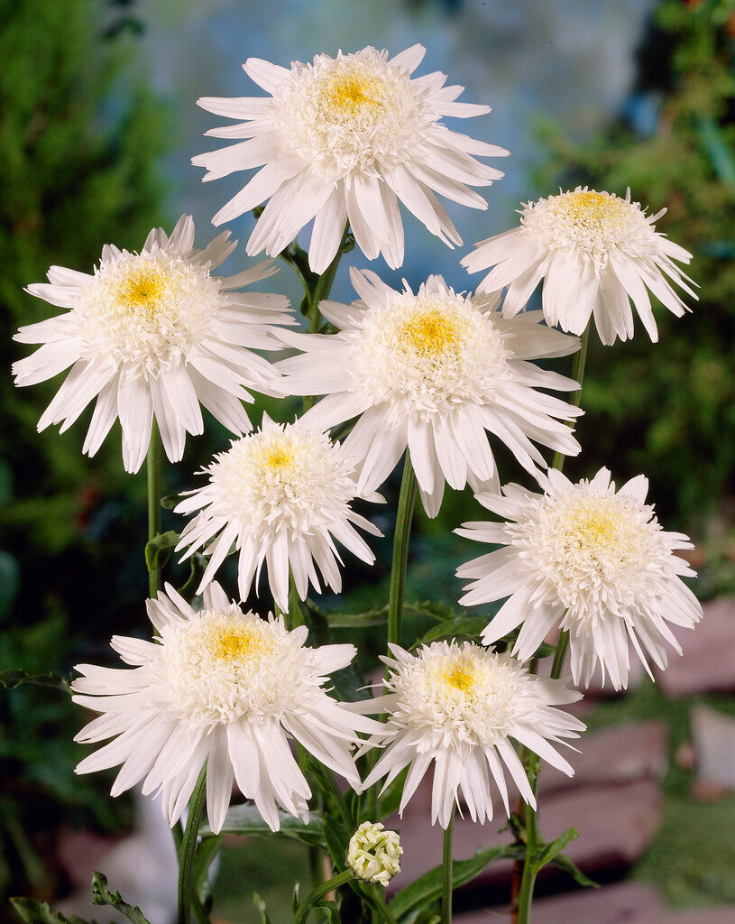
From the camera's point of view, is the yellow flower center @ (595, 208) more than 90 cm away?
no

Give me the range from the camera to the unopened flower bud @ (374, 853). Roughly is fine.
approximately 42 cm

How far away does the green leaf @ (261, 829) sit from the point where this was shot? Roughly is fine.
approximately 47 cm

how far is the spot at pixel (594, 308) from the yellow flower center @ (595, 208) in real life
Roughly is fine.
approximately 3 cm

Camera distance of the spot at pixel (594, 308)? Roughly is fine.
approximately 45 cm

What's the range from the camera to the spot at pixel (162, 682)? Roughly is fine.
approximately 42 cm

please estimate depth for the spot at pixel (497, 550)
Roughly is fine.
approximately 44 cm

